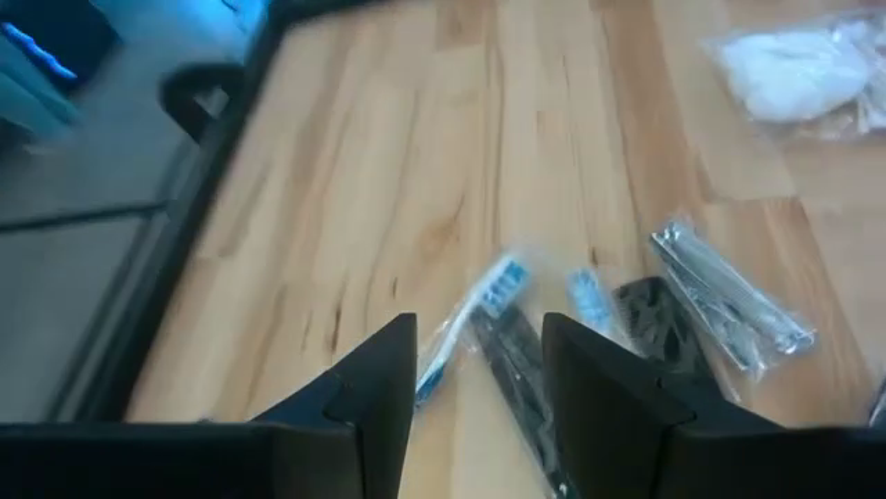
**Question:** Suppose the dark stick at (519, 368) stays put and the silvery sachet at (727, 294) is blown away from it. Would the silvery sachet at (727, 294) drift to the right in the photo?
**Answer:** yes

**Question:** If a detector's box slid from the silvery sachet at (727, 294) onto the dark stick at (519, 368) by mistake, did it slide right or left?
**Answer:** left

